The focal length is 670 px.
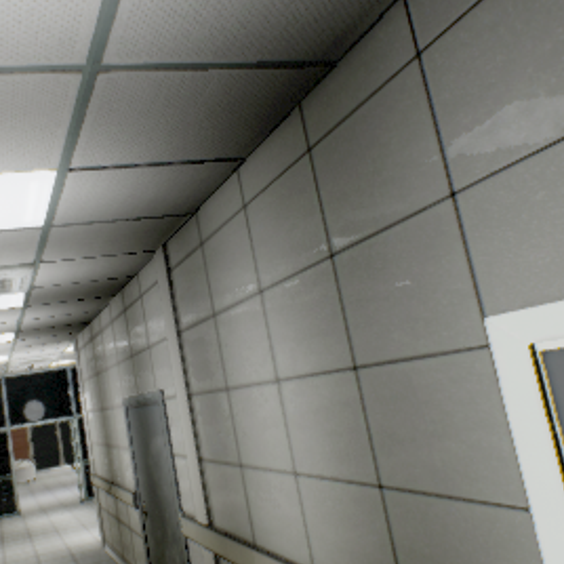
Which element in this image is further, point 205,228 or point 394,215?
point 205,228

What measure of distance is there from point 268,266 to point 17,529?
476 inches

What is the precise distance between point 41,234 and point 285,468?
215 cm

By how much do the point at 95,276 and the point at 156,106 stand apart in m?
3.49

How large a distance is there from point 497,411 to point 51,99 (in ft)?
6.21

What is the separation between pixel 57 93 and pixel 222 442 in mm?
2845

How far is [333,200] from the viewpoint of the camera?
291cm

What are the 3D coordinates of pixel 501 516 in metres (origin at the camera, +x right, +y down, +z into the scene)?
(0.66, 0.73, 2.24)

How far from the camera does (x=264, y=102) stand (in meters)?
2.93

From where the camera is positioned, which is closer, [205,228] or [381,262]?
[381,262]

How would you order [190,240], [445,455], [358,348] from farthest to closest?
[190,240] → [358,348] → [445,455]

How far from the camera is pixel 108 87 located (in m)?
2.46

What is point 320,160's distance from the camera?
2.97 meters

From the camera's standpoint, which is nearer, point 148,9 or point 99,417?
point 148,9

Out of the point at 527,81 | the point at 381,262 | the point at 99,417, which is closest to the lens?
the point at 527,81

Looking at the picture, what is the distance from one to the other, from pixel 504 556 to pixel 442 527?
288 mm

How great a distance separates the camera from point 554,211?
6.29ft

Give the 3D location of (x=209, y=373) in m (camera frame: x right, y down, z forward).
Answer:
(-0.53, 0.63, 4.66)

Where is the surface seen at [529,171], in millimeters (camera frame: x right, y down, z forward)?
(660, -306, 1976)

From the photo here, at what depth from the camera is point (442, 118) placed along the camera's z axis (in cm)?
226

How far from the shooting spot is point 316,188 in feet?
9.94

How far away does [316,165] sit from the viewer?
9.86ft

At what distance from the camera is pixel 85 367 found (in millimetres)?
10027
